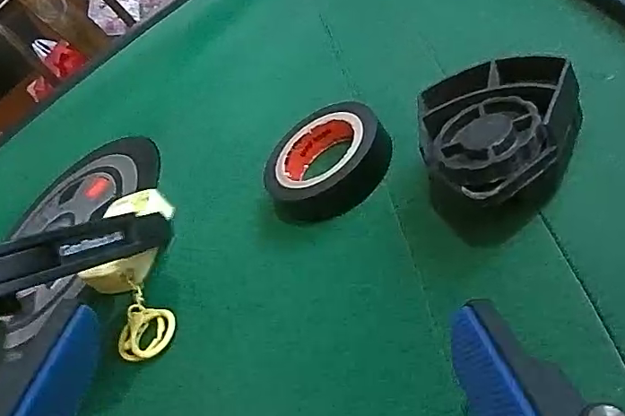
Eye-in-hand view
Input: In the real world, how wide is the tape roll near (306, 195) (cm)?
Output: ~5.8 centimeters
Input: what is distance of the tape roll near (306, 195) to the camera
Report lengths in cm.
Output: ~23.6 centimeters
